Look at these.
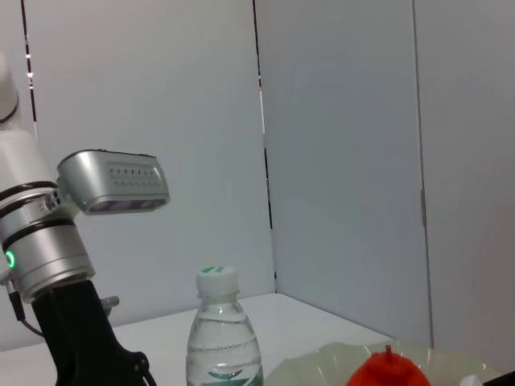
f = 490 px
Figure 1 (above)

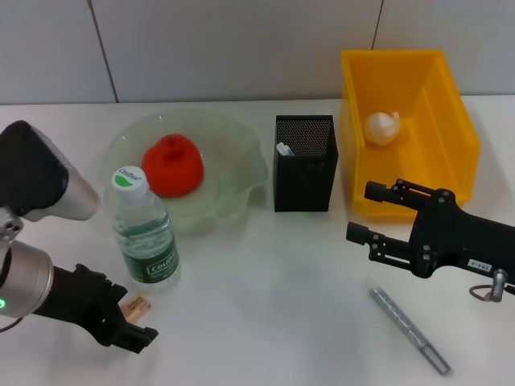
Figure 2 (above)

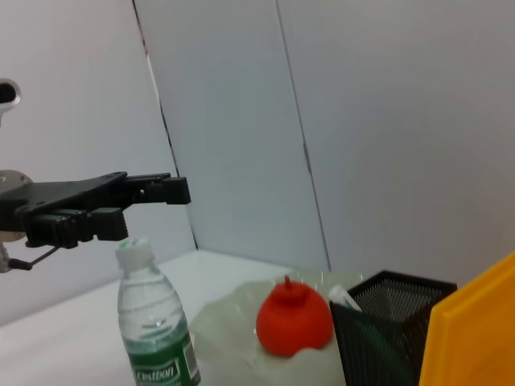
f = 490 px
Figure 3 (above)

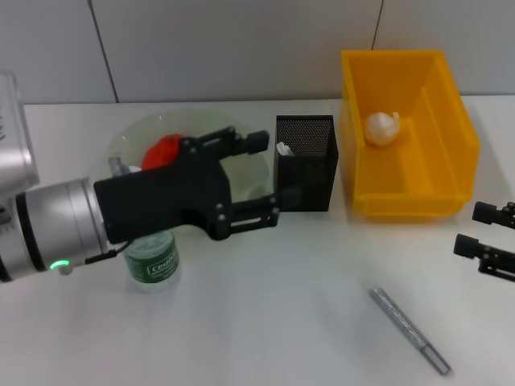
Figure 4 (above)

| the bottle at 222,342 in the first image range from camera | 372mm. |
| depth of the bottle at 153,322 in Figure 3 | 443mm. |
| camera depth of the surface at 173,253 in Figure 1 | 890mm. |
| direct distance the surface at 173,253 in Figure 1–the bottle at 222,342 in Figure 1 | 534mm. |
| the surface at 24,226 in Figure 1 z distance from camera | 382mm. |
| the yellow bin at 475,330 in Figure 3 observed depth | 337mm. |
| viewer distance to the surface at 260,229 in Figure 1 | 967mm. |
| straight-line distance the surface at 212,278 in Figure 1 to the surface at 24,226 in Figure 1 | 153mm. |
